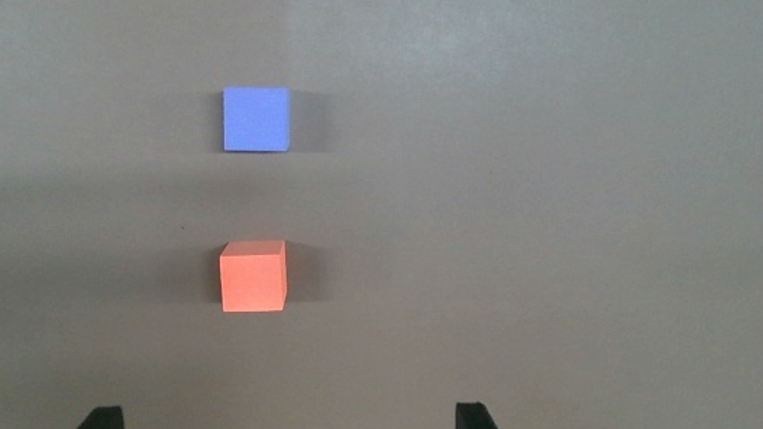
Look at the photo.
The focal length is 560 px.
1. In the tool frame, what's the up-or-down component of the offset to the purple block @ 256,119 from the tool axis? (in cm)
10.2 cm up
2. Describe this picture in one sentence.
A blue block and an orange block sit on a plain grey surface, with two dark gripper fingertips showing at the bottom edge.
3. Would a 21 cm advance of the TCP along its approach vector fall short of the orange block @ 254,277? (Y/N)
Y
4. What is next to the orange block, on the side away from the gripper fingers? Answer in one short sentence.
A blue block is next to it on that side.
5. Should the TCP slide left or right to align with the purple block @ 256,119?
left
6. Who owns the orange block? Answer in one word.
Unknown
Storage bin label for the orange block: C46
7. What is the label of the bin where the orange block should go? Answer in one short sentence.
The orange block should go in bin C46.
